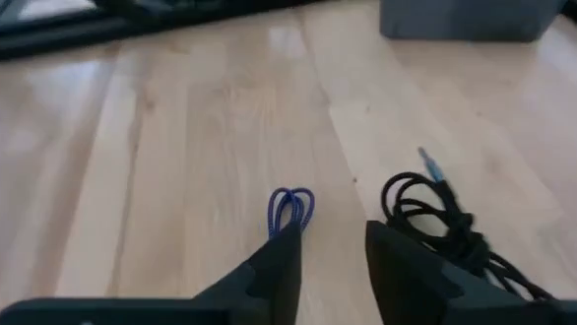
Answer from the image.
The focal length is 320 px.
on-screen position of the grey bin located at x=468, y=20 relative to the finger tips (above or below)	Above
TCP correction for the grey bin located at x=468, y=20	Right 6.3in and up 3.7in
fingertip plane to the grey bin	10.5in
